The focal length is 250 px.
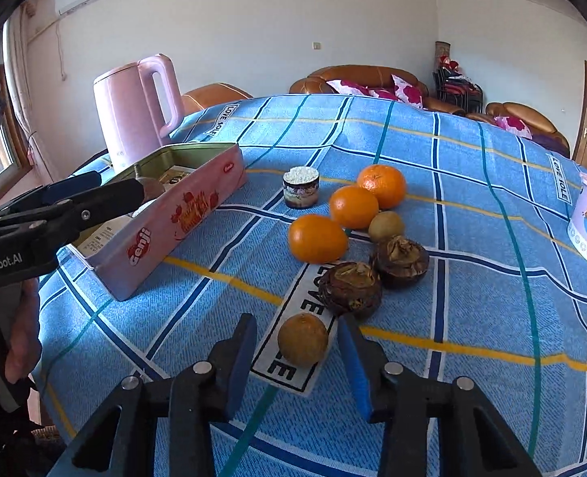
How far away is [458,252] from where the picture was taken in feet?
0.529

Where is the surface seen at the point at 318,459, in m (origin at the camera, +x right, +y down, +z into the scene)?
(0.011, 0.097, 0.077)

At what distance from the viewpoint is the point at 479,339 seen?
0.107m

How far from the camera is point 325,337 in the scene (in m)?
0.114

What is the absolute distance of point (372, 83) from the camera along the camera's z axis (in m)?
2.307

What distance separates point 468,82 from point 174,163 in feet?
13.034

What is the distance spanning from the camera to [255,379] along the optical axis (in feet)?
0.365

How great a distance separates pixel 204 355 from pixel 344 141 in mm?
310

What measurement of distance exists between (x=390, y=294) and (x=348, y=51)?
124.73 inches

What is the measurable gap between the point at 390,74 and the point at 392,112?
2956mm

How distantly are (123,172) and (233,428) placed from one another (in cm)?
31.4

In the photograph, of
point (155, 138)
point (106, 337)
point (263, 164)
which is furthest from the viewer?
point (155, 138)

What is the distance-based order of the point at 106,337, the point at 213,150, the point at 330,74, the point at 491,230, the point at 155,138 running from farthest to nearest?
the point at 330,74, the point at 155,138, the point at 213,150, the point at 491,230, the point at 106,337

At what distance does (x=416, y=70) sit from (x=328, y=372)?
13.630 feet

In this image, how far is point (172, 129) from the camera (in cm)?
40.1

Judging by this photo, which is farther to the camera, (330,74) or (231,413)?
(330,74)

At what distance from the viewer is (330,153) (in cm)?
30.1

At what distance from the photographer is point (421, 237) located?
0.599 feet

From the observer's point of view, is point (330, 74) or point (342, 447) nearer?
point (342, 447)

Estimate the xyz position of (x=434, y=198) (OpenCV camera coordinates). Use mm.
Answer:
(143, -43, 222)

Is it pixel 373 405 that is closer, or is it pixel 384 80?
pixel 373 405

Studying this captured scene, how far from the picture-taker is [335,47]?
2201mm

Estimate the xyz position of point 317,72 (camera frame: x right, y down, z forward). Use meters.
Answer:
(0.248, -1.789, 2.243)
